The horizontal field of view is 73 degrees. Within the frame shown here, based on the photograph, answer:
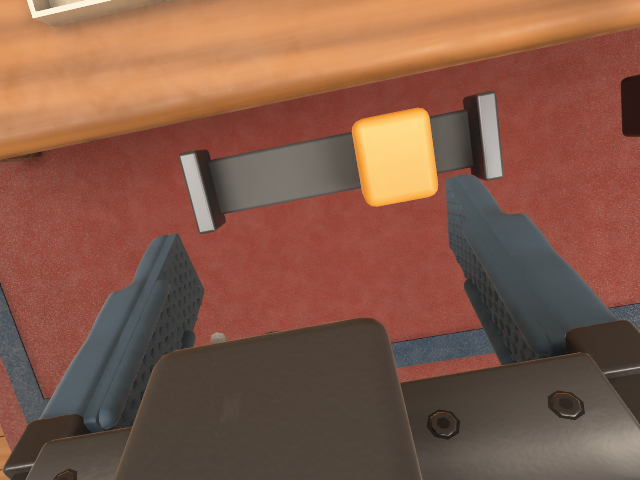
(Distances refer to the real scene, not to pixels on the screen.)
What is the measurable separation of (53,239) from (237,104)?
42.17 inches

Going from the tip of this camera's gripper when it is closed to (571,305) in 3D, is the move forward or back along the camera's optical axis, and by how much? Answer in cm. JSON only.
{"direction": "back", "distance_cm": 6.9}

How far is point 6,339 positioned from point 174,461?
1567mm

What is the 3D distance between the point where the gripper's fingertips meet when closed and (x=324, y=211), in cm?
101.8

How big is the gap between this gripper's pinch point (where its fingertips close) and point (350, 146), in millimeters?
235

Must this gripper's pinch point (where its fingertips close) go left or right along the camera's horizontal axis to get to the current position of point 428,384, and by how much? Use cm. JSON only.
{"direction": "right", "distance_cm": 1.9}

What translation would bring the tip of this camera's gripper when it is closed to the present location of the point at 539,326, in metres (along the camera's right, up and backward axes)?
(0.046, -0.018, 0.070)

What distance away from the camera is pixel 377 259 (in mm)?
1200

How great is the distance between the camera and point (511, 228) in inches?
4.51

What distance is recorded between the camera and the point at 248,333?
1.265 meters

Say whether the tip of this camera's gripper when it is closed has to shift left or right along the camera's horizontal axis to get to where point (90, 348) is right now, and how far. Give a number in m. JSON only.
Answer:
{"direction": "left", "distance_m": 0.057}

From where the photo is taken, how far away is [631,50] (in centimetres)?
105.7

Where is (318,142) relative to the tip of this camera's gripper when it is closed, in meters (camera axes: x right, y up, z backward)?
(0.000, 0.084, -0.219)

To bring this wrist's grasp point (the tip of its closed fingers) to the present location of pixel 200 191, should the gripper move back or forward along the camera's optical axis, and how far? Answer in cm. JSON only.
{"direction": "forward", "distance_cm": 20.4}

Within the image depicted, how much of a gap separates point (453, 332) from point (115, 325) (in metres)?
1.234

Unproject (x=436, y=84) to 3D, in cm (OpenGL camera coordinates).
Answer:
(29.3, 39.1, -108.9)

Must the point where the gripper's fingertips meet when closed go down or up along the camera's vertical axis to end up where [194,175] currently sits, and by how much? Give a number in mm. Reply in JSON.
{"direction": "up", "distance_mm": 53}

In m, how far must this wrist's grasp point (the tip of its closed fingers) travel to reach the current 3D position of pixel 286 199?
0.236

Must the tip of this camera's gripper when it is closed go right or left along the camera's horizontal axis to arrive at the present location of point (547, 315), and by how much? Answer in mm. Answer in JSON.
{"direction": "right", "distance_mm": 48}

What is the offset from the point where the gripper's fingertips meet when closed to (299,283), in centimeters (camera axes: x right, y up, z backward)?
(-5.7, -12.4, -106.5)
